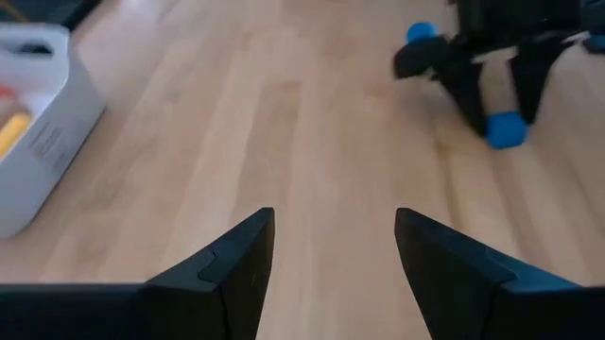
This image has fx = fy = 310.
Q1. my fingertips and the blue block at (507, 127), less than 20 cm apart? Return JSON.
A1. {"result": false}

